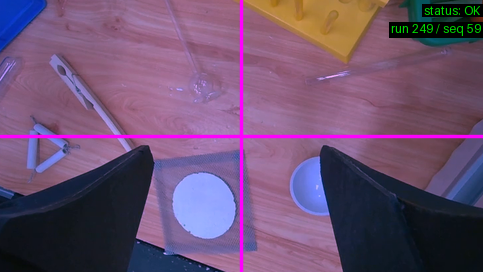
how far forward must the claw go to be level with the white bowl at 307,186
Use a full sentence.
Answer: The along-axis distance from the fingertips to the white bowl at 307,186 works out to 6.4 cm.
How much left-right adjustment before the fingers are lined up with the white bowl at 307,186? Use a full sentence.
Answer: The left/right gap between the gripper fingers and the white bowl at 307,186 measures 8.5 cm right.
